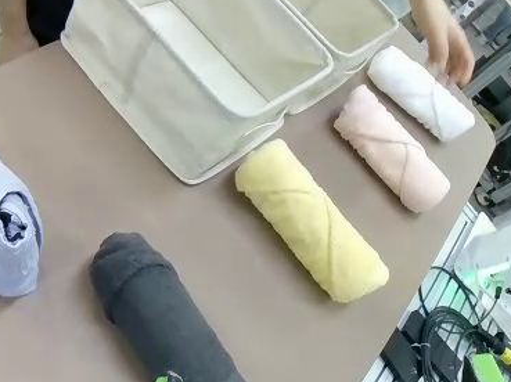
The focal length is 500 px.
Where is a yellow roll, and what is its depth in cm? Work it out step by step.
Pixel: (334, 252)
Endpoints: (252, 155), (366, 292)
Size in pixels = sqrt((366 - 252)**2 + (292 - 155)**2) = 178 px
Actual size ~ 21.3 cm
Depth = focal length * actual size / size in pixels = 500 * 21.3 / 178 = 59.8 cm
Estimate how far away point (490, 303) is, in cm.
100.5
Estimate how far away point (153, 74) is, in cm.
51.7
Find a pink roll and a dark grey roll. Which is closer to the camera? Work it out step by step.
Pink roll: at (374, 132), depth ~ 74.3 cm
Dark grey roll: at (146, 301), depth ~ 44.3 cm
Depths: 44.3 < 74.3
Closer: dark grey roll
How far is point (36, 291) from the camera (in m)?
0.46
